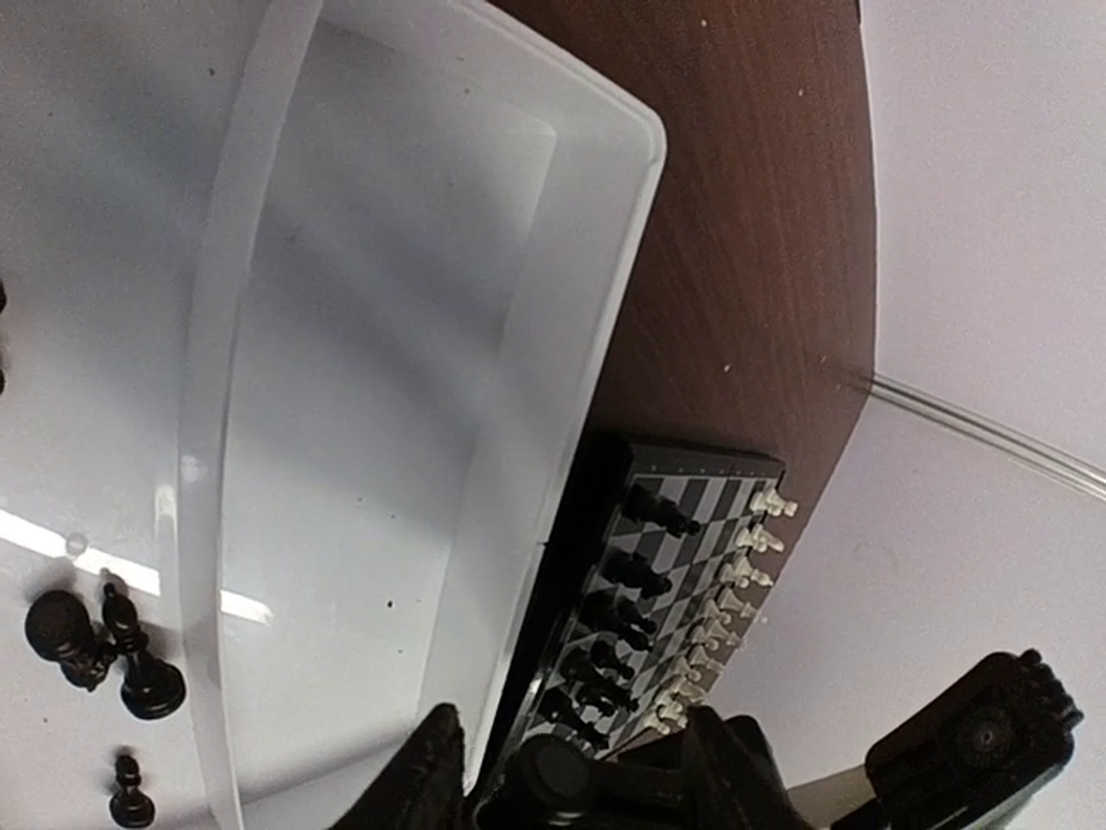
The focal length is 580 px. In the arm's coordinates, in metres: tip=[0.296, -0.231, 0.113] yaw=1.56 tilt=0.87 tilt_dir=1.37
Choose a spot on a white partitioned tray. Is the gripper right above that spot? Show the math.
White partitioned tray: at (320, 241)
Spot straight below the gripper: (297, 492)
Offset right in the image ≈ 0.021 m
Offset up in the image ≈ 0.065 m
Image right, in the arm's axes = (cos(yaw), sin(yaw)) = (cos(1.56), sin(1.56)) = (0.011, 1.000)
Image up, in the arm's axes = (-sin(yaw), cos(yaw)) = (-1.000, 0.011)
Move = offset right × image right + offset up × image up = 0.021 × (0.011, 1.000) + 0.065 × (-1.000, 0.011) = (-0.065, 0.022) m
Target = tip + move = (0.296, -0.231) + (-0.065, 0.022) = (0.231, -0.209) m
Length of the move = √((-0.065)² + 0.022²) = 0.069 m
Lined up (within 0.02 m)? 0.069 ≥ 0.02, so no
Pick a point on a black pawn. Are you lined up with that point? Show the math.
Black pawn: at (151, 692)
Spot straight below the gripper: (297, 492)
Offset right in the image ≈ -0.065 m
Offset up in the image ≈ -0.023 m
Image right, in the arm's axes = (cos(yaw), sin(yaw)) = (cos(1.56), sin(1.56)) = (0.011, 1.000)
Image up, in the arm's axes = (-sin(yaw), cos(yaw)) = (-1.000, 0.011)
Move = offset right × image right + offset up × image up = -0.065 × (0.011, 1.000) + (-0.023) × (-1.000, 0.011) = (0.022, -0.065) m
Target = tip + move = (0.296, -0.231) + (0.022, -0.065) = (0.318, -0.296) m
Length of the move = √(0.022² + (-0.065)²) = 0.069 m
Lined up (within 0.02 m)? 0.069 ≥ 0.02, so no
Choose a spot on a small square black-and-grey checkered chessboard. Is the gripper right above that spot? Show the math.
Small square black-and-grey checkered chessboard: at (712, 485)
Spot straight below the gripper: (297, 492)
Offset right in the image ≈ 0.232 m
Offset up in the image ≈ -0.123 m
Image right, in the arm's axes = (cos(yaw), sin(yaw)) = (cos(1.56), sin(1.56)) = (0.011, 1.000)
Image up, in the arm's axes = (-sin(yaw), cos(yaw)) = (-1.000, 0.011)
Move = offset right × image right + offset up × image up = 0.232 × (0.011, 1.000) + (-0.123) × (-1.000, 0.011) = (0.126, 0.231) m
Target = tip + move = (0.296, -0.231) + (0.126, 0.231) = (0.422, 0.000) m
Length of the move = √(0.126² + 0.231²) = 0.263 m
Lined up (within 0.02 m)? 0.263 ≥ 0.02, so no
